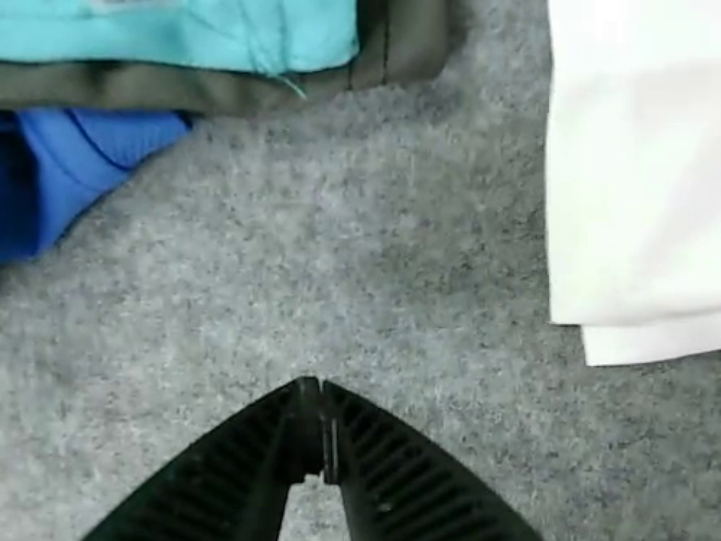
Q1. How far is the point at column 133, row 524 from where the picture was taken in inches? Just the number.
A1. 3.4

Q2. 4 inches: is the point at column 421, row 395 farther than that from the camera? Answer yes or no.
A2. Yes.

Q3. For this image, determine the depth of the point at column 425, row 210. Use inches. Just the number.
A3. 5.8

